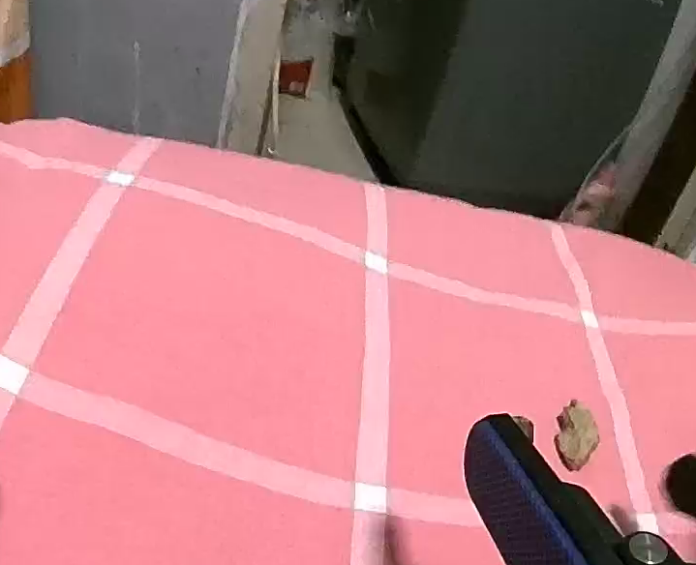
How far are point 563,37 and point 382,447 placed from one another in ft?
3.380

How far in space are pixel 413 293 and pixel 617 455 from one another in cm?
10.4

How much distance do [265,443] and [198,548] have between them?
0.128 ft

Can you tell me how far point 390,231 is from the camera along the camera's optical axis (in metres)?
0.259

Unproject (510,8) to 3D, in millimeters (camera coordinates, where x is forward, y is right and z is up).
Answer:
(931, 304, 462)

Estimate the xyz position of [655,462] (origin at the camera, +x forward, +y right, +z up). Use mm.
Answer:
(205, 125, -70)

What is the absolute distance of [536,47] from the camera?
0.993 m

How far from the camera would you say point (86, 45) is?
1.721 feet

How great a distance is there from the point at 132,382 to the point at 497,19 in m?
0.977

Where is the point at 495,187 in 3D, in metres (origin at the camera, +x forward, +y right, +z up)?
(1.199, 0.311, 0.191)

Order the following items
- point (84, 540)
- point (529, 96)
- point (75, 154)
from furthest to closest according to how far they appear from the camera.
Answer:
point (529, 96) > point (75, 154) > point (84, 540)

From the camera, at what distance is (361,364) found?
7.83 inches

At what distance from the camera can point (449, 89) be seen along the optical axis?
1020mm

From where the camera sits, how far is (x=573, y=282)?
0.277 metres

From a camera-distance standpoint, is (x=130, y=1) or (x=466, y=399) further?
(x=130, y=1)

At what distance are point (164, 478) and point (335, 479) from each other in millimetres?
49

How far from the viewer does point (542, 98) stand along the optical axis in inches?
42.00

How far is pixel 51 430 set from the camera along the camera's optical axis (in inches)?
5.26

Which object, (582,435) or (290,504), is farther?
(582,435)

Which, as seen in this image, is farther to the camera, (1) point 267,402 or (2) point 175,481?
(1) point 267,402

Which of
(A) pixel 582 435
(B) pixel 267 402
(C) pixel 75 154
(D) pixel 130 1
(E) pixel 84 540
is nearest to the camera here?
(E) pixel 84 540

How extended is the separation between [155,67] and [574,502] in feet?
1.926

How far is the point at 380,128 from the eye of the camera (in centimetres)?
127.9
